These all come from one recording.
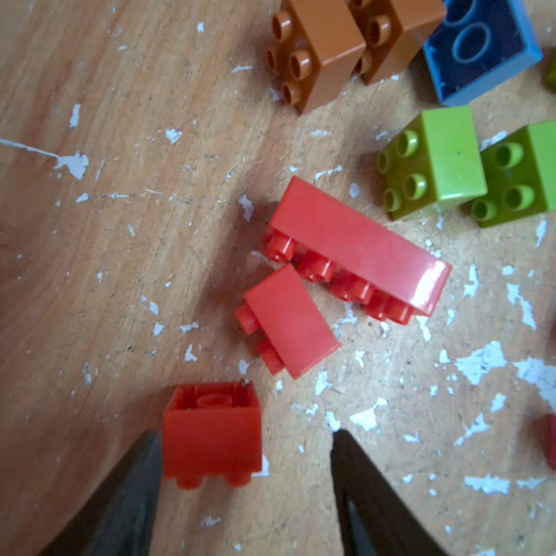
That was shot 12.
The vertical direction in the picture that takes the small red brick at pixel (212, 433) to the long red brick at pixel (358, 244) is up.
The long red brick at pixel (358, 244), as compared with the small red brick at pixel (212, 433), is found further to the right in the image.
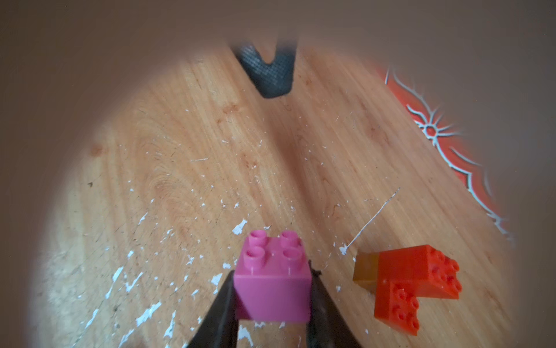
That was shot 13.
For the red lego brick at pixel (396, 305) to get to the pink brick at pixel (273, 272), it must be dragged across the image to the left.
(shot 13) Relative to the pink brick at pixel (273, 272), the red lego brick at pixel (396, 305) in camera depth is farther.
